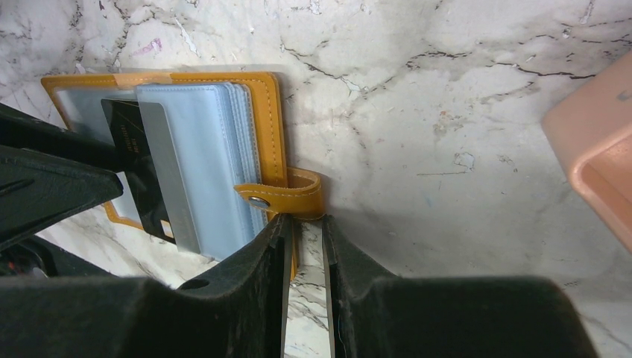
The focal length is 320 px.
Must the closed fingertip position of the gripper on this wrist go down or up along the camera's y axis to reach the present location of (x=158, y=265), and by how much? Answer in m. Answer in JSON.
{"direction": "down", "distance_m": 0.044}

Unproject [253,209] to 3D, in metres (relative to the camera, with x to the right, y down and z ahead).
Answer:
(-0.031, 0.013, 0.154)

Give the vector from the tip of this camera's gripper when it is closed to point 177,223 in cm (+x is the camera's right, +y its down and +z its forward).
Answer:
(-7.2, 0.4, 2.8)

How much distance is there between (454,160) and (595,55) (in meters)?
0.047

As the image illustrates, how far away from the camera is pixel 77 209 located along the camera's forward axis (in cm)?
16.2

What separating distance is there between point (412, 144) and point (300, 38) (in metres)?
0.058

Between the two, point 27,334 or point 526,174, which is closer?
point 27,334

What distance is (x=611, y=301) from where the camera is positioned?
11.1 cm

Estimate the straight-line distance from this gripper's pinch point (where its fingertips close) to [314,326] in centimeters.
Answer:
7.5

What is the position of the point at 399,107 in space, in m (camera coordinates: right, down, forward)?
(0.030, -0.026, 0.116)

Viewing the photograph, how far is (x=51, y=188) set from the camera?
153 mm

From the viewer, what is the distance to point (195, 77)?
14.7 cm

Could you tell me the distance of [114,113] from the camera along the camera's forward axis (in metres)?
0.166

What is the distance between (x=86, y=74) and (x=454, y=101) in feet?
0.615

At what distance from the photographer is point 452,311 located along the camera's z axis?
3.1 cm

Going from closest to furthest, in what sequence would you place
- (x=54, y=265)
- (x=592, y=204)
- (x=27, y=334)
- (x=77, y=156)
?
(x=27, y=334)
(x=592, y=204)
(x=77, y=156)
(x=54, y=265)

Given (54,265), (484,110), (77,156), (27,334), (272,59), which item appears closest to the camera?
(27,334)

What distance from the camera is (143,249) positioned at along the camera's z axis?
0.240 m

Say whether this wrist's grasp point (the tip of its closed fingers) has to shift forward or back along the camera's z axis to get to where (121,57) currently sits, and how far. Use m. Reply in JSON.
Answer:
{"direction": "forward", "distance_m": 0.020}

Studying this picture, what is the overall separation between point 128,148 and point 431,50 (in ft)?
0.511

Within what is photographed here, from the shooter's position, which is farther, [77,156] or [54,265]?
[54,265]

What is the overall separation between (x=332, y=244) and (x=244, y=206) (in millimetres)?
64

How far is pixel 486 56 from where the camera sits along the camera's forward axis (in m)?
0.099

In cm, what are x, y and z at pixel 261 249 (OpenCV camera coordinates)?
(-1.7, 2.1, 9.9)

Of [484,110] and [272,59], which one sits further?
[272,59]

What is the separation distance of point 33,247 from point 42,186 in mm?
254

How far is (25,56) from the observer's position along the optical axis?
208mm
